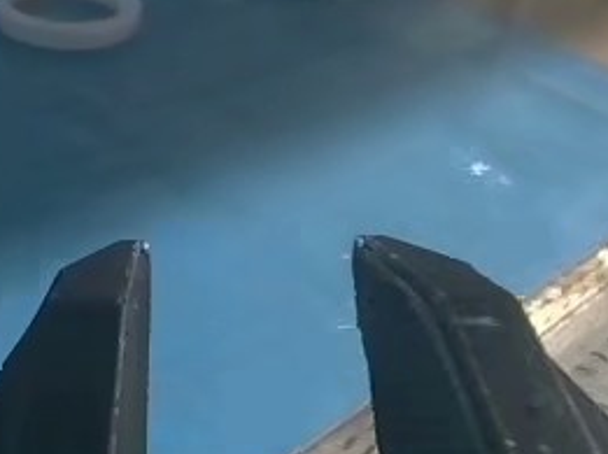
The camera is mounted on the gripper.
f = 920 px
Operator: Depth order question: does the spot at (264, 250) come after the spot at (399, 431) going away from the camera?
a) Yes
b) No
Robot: a
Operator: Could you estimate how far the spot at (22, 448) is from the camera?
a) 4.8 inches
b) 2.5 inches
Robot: b
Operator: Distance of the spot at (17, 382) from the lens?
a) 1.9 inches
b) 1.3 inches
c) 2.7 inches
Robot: c
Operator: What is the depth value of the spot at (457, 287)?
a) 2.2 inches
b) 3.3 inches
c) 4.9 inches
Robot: b
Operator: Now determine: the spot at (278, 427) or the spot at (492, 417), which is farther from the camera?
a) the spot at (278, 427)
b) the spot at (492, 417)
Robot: a
